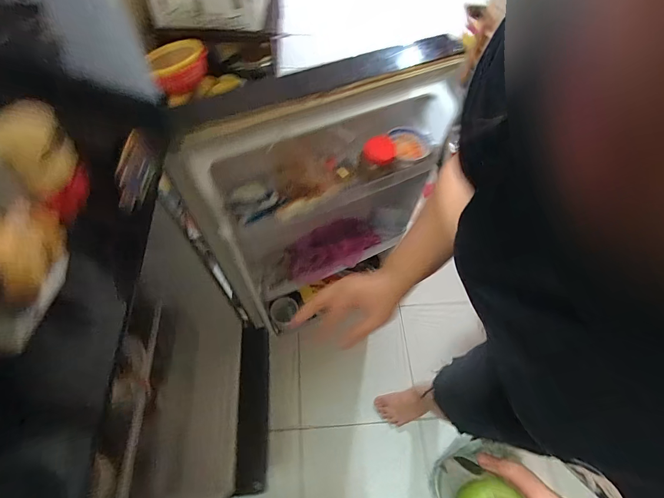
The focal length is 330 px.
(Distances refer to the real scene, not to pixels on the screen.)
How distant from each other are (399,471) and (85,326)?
1.034 m

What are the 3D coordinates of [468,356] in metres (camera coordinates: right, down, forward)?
(0.310, 0.243, 0.750)

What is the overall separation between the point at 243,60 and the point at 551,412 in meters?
2.138

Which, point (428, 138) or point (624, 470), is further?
point (428, 138)

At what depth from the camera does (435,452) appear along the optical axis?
44.44 inches

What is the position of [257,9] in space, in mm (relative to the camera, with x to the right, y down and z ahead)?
(-394, -1267, 1751)

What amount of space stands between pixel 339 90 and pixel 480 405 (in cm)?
67.0

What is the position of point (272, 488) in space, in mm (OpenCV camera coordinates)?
(-182, 736, 1015)

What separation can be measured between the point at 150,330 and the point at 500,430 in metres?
0.790

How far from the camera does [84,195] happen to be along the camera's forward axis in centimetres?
22.6

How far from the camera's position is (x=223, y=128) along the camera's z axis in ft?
1.476

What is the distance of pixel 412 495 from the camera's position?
1.078 m

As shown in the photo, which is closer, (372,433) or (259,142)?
(259,142)

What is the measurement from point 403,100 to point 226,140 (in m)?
0.294

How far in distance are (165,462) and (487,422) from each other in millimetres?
901

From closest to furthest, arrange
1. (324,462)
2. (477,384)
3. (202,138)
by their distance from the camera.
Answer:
1. (202,138)
2. (477,384)
3. (324,462)

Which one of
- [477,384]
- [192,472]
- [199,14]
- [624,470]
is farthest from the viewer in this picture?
[199,14]

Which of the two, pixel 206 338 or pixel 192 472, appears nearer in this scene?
pixel 192 472

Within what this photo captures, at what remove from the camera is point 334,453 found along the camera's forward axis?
1.119 m

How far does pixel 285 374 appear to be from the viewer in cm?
125.7

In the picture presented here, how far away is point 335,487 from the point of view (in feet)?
3.539

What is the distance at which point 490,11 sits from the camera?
1915 millimetres

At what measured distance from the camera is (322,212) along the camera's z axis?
58.0 cm
